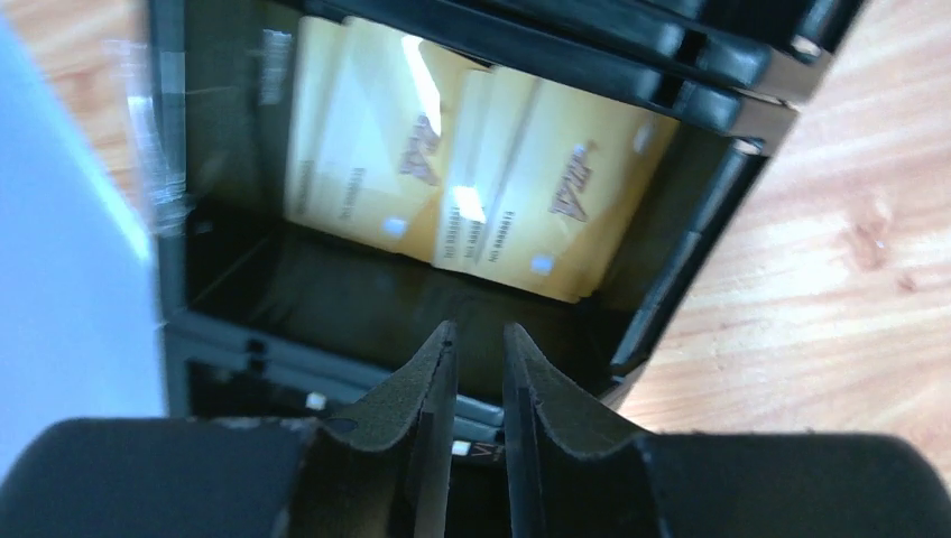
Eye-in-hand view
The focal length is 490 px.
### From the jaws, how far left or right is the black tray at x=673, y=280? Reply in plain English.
Best guess: 6.9 cm to the right.

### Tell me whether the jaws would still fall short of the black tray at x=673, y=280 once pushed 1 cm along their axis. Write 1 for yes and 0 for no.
1

